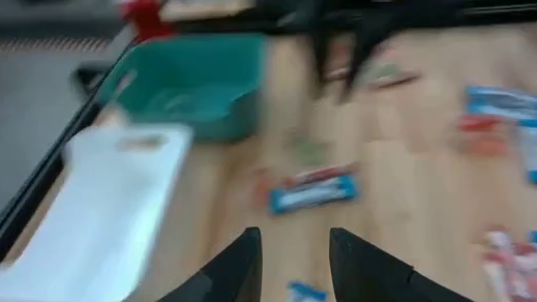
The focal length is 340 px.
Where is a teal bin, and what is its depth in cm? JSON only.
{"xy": [185, 80], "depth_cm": 52.4}
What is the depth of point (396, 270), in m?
0.07
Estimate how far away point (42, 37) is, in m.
2.83
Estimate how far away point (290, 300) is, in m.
0.29
